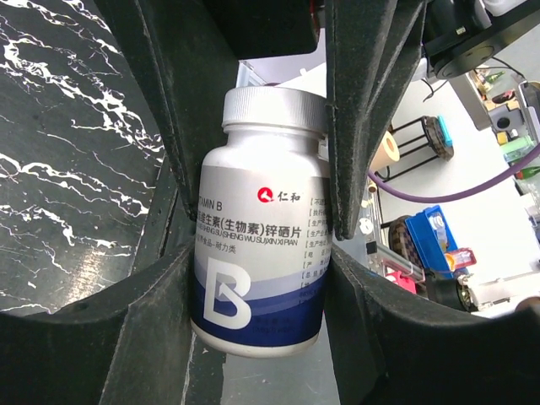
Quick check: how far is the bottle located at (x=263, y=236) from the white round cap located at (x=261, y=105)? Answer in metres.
0.04

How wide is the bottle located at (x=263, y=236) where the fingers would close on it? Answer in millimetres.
45

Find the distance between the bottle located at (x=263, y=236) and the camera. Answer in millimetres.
101

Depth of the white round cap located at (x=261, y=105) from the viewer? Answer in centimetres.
10

